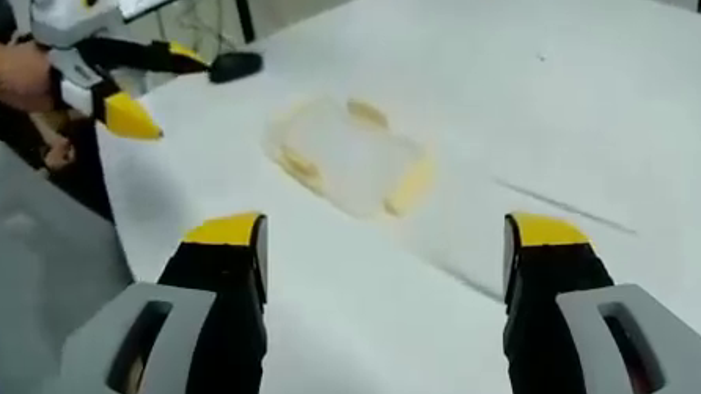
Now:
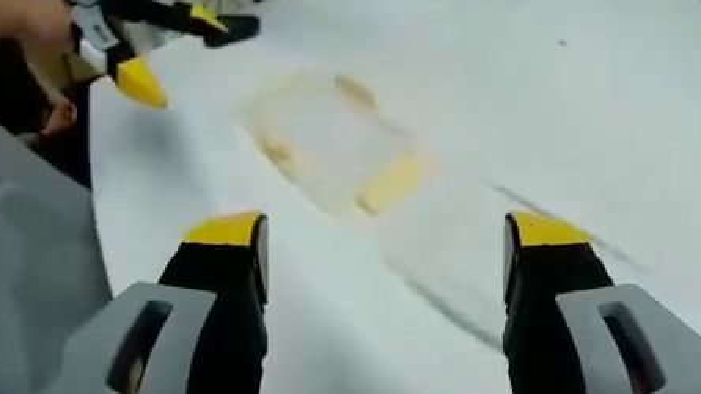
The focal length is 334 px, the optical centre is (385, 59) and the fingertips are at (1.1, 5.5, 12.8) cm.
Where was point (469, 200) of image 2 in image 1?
[479, 196]
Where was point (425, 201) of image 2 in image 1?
[441, 200]
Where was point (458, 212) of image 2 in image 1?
[471, 207]
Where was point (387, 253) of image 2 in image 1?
[412, 247]
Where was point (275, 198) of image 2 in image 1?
[306, 210]
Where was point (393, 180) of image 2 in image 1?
[410, 185]
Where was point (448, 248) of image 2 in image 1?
[468, 237]
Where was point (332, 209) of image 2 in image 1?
[358, 214]
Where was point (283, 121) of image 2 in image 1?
[307, 143]
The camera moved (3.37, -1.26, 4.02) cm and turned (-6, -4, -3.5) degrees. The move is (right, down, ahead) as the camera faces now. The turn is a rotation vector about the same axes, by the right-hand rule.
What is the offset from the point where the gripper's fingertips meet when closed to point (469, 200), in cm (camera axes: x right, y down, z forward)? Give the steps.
Same point in image 1: (479, 196)
Lens distortion: large, but it has little effect on this depth
Without the rotation = (479, 196) rotated by (6, 4, 3.5) degrees = (493, 165)
Disparity in y = 165 - 200 = -35 px
Pixels from centre = 165 - 59 = 106 px
Depth = (focal length · move down - pixels from centre · move ahead) / disparity = (334 · (-1.26) - 106 · 4.02) / (-35) = (-420.84 - 426.12) / (-35) = -846.96 / (-35) = 24.2 cm
Right of the camera ≈ 6.7 cm
Down from the camera ≈ 11.2 cm
Offset = (right, down, depth) - fingertips = (6.7, 11.2, 24.2) - (1.1, 5.5, 12.8) = (5.6, 5.7, 11.4) cm
Between the fingers? no
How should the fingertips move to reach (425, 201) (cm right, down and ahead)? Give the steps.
Same point in image 1: (441, 200)
Lens distortion: small
Without the rotation = (441, 200) rotated by (6, 4, 3.5) degrees = (455, 166)
Disparity in y = 166 - 201 = -35 px
Pixels from centre = 166 - 59 = 107 px
Depth = (focal length · move down - pixels from centre · move ahead) / disparity = (334 · (-1.26) - 107 · 4.02) / (-35) = (-420.84 - 430.14) / (-35) = -850.98 / (-35) = 24.3 cm
Right of the camera ≈ 3.1 cm
Down from the camera ≈ 11.2 cm
Offset = (right, down, depth) - fingertips = (3.1, 11.2, 24.3) - (1.1, 5.5, 12.8) = (2.0, 5.7, 11.5) cm
Between the fingers? no
